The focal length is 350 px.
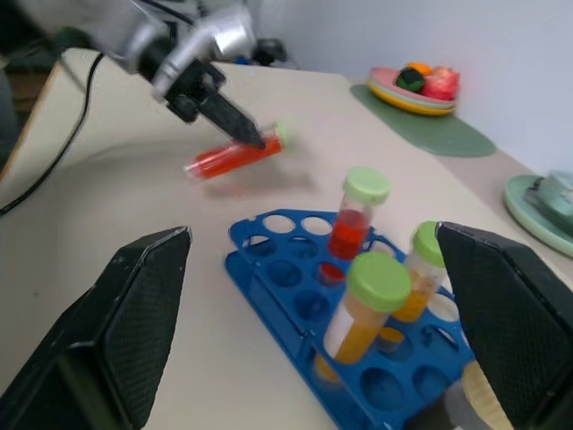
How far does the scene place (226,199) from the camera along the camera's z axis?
1.321ft

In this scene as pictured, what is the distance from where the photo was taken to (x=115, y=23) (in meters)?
0.30

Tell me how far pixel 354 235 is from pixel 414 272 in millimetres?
65

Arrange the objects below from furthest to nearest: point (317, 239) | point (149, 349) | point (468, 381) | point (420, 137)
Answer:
point (420, 137) > point (317, 239) > point (468, 381) > point (149, 349)

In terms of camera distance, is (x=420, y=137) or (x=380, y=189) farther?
(x=420, y=137)

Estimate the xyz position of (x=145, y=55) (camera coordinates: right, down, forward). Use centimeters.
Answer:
(-12.4, -14.2, 31.5)

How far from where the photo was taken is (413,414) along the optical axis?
0.677ft

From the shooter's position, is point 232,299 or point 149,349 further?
point 232,299

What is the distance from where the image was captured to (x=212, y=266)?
32.7 centimetres

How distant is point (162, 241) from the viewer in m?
0.08

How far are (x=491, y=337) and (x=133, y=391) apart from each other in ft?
0.24

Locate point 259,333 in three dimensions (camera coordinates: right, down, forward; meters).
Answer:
(-0.020, 0.097, 0.283)

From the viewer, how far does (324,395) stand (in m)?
0.24

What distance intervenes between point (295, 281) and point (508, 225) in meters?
0.34

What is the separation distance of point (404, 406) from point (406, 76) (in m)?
0.68

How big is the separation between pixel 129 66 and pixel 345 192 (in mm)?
230

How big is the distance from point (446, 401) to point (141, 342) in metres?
0.18

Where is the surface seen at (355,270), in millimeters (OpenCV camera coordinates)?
(41, 32, 199)

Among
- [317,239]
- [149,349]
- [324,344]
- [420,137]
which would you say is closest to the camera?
[149,349]

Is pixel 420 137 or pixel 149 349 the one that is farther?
pixel 420 137

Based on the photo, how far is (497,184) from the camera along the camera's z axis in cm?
54.8

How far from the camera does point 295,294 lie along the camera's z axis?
10.57 inches

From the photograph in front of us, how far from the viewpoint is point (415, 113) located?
0.73m
